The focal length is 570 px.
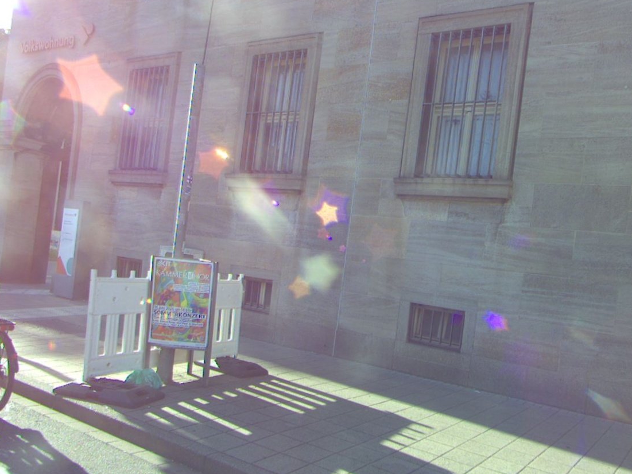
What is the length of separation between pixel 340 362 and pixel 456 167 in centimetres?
308

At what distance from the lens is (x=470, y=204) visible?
7233 millimetres

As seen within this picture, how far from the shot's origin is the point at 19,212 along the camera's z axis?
14889mm

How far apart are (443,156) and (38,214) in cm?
1151

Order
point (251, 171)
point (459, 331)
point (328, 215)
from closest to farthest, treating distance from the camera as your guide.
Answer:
1. point (459, 331)
2. point (328, 215)
3. point (251, 171)

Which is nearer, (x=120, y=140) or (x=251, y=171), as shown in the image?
(x=251, y=171)

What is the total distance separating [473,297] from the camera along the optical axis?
7.06 meters

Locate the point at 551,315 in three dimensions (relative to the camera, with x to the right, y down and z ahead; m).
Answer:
(2.82, 0.90, 6.45)

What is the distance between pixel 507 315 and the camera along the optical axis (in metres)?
6.77

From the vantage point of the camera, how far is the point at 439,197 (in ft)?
24.5

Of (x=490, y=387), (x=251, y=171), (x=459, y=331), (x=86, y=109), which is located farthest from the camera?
(x=86, y=109)

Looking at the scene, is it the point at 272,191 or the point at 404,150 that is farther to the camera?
the point at 272,191

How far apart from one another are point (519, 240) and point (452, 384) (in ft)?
6.51

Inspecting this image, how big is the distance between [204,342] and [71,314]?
555cm

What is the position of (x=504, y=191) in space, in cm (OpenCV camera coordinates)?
(235, -54, 688)

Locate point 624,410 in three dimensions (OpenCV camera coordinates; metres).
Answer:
(3.41, 1.84, 5.81)

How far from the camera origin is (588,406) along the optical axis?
6033 mm

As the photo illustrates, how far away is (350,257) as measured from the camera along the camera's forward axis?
27.4 feet

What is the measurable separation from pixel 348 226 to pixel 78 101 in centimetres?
773

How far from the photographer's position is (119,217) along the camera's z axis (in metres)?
11.9

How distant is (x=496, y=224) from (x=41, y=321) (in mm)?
7398

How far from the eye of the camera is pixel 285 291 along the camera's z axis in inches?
356

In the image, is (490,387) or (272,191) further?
(272,191)
